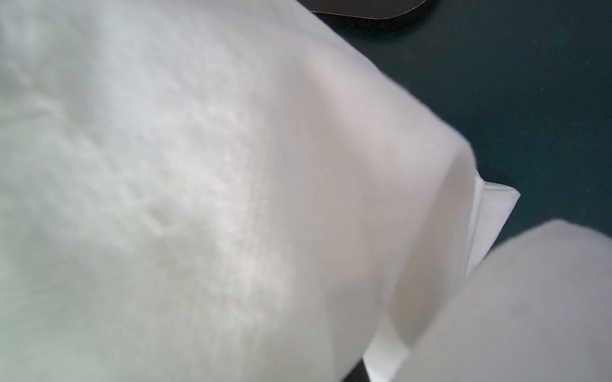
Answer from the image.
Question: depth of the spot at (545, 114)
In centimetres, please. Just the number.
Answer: 22

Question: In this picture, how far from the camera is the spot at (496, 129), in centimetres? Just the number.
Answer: 23

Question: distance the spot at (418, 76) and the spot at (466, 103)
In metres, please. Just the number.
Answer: 0.05

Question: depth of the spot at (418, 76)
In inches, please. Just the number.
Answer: 10

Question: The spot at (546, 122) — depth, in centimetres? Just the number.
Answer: 22

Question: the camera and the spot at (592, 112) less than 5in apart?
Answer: No.

